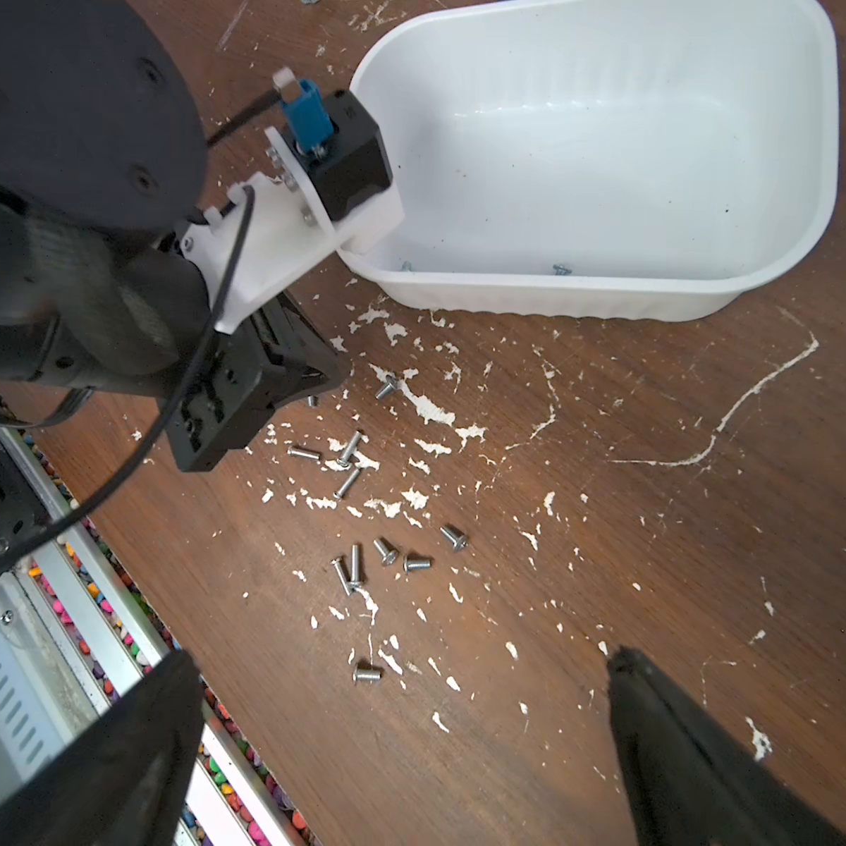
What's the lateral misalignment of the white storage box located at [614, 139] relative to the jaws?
right 0.134 metres
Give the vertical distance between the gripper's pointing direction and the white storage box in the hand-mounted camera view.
up 0.098 metres
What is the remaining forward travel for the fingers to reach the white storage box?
about 0.280 metres
